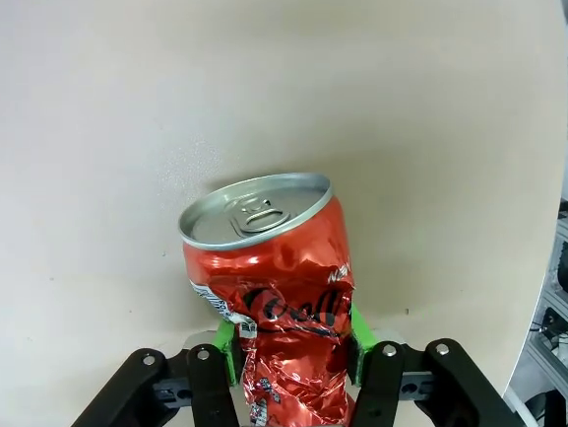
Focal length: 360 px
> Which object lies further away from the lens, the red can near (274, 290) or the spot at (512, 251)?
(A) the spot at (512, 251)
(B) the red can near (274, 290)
A
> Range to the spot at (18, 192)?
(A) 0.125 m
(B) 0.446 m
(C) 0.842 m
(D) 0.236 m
A
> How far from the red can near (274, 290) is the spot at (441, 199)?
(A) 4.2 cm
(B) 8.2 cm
B
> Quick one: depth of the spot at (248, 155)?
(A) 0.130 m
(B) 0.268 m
A
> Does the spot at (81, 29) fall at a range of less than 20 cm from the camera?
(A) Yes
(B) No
A
